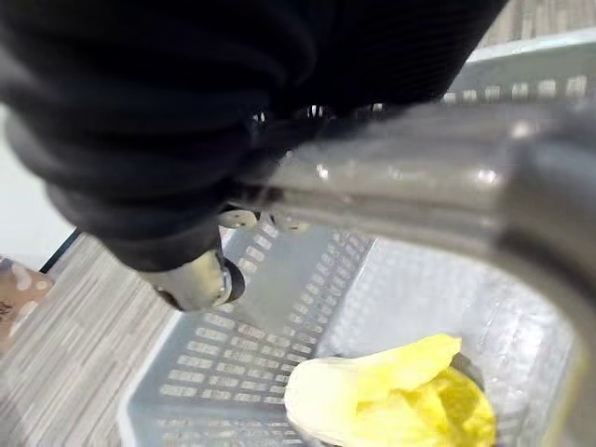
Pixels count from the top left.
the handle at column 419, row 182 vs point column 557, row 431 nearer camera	The handle at column 419, row 182
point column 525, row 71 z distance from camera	6.6 in
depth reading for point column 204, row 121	2.1 in
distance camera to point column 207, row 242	3.0 in
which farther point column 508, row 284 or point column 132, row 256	Point column 508, row 284
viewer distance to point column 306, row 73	2.4 in
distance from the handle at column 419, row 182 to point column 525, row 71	7.6 in
